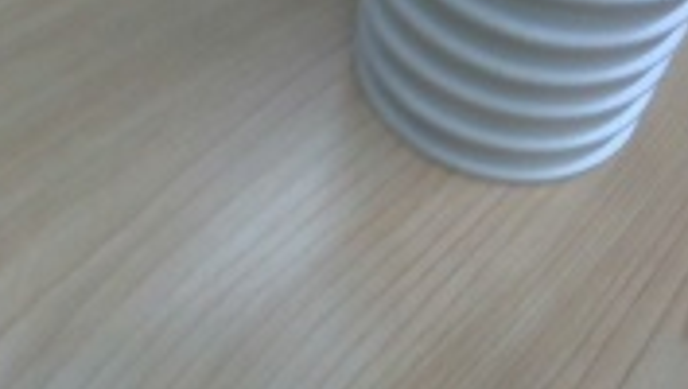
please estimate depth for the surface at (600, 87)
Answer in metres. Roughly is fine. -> approximately 0.21 m
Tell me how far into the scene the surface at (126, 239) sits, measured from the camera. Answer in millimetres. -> approximately 214 mm
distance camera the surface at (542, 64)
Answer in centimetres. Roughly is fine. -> approximately 20 cm
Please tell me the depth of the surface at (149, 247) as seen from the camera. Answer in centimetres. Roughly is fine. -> approximately 21 cm
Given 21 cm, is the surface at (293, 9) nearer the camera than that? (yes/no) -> no
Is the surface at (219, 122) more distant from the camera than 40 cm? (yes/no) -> no
